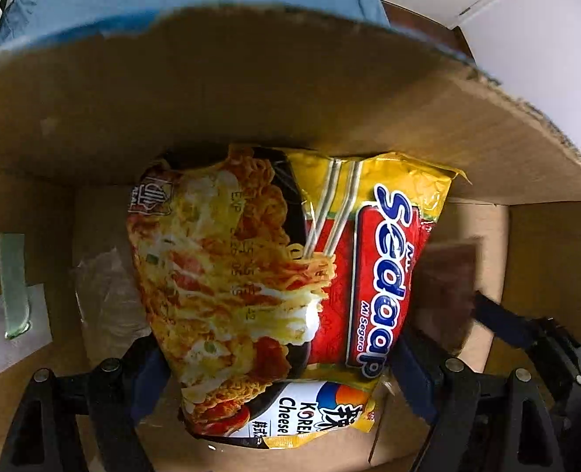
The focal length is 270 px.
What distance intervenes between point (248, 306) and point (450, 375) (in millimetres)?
68

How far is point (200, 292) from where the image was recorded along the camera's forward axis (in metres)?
0.07

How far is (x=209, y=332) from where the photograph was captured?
7.5cm

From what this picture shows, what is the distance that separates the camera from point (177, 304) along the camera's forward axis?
7.3 cm

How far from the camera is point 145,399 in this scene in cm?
6.5

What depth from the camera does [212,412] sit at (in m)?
0.07

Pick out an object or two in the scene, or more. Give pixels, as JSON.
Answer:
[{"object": "open cardboard box", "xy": [234, 103]}]

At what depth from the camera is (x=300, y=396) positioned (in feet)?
0.25

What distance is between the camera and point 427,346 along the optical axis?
0.08 m

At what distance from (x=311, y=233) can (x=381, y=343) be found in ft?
0.15

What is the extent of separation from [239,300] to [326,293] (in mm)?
25

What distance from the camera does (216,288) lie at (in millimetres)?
73

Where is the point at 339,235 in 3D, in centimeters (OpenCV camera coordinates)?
(1.4, 0.0, 7.5)

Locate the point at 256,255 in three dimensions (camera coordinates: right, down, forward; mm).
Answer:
(-9, 5, 73)
